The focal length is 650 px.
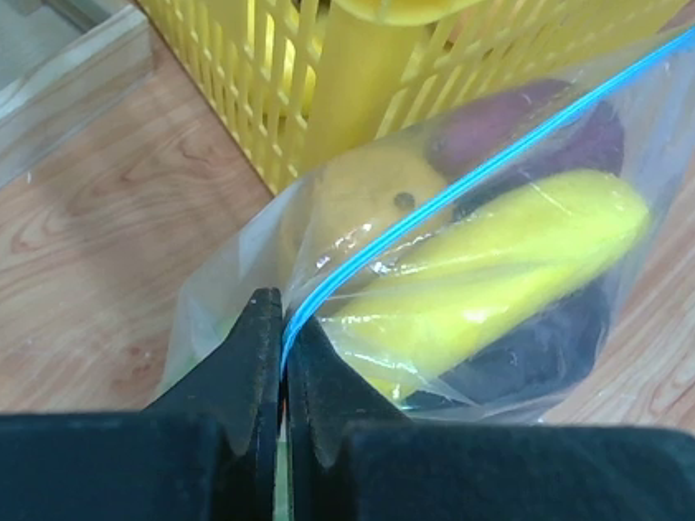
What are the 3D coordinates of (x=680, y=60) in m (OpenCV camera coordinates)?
(0.121, -0.073, 0.242)

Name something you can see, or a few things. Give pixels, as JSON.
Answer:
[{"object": "zipper", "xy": [512, 157]}]

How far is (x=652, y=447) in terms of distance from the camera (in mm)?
36

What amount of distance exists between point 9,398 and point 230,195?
0.550 feet

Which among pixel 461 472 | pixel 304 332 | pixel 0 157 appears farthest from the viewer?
pixel 0 157

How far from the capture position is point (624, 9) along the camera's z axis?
31.2cm

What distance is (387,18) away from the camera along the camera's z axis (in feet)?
0.567

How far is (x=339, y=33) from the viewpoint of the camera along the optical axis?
20.3 cm

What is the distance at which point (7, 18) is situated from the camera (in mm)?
411

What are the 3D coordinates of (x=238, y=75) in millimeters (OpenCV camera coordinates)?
(-55, -94, 318)

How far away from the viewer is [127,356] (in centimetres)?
34.0

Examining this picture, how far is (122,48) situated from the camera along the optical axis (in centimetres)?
37.4

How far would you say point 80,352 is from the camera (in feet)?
1.103

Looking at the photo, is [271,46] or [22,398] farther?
[22,398]

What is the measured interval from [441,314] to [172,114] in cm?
28.9

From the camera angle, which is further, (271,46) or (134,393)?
(134,393)

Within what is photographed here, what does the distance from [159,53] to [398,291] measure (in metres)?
0.323

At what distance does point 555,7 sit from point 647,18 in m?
0.133
